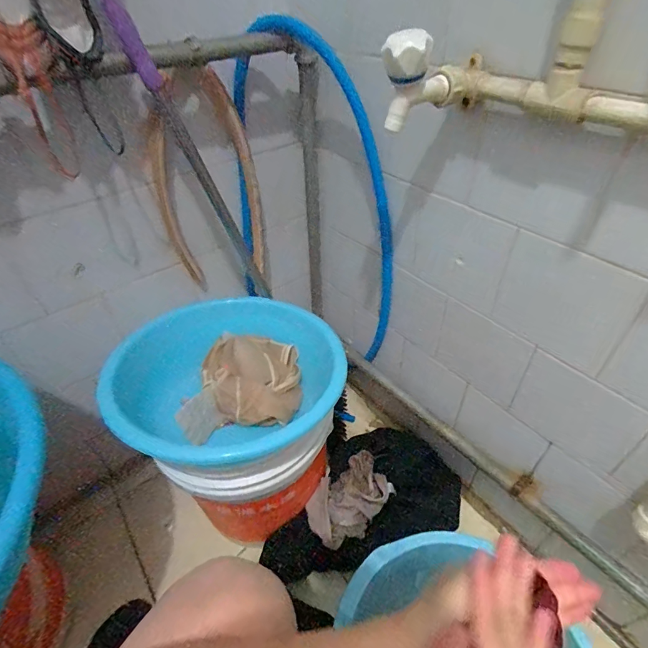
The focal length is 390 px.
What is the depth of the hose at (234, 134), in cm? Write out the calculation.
Edges: (212, 68), (264, 277)
Actual span ≈ 35.6 cm
Span in pixels = √((264 − 212)² + (277 − 68)²) = 215 px
Depth = focal length × actual span ÷ span in pixels = 390 × 35.6 ÷ 215 = 64.6 cm
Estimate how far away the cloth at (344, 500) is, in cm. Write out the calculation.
Edges: (311, 530), (385, 476)
Actual span ≈ 17.5 cm
Span in pixels = √((385 − 311)² + (530 − 476)²) = 92 px
Depth = focal length × actual span ÷ span in pixels = 390 × 17.5 ÷ 92 = 74.2 cm
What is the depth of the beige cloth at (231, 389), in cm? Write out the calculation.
Edges: (183, 402), (301, 402)
Actual span ≈ 19.0 cm
Span in pixels = 301 − 183 = 118 px
Depth = focal length × actual span ÷ span in pixels = 390 × 19.0 ÷ 118 = 62.8 cm
